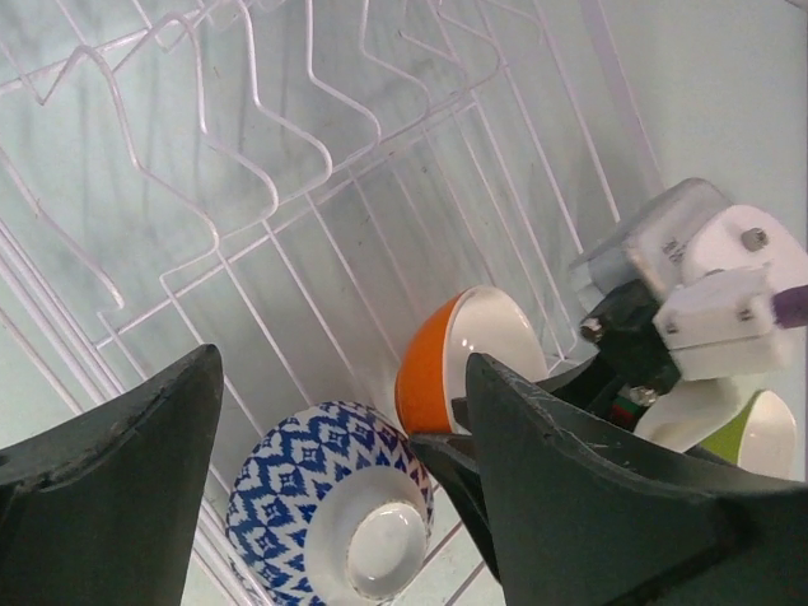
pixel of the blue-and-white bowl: x=314, y=484
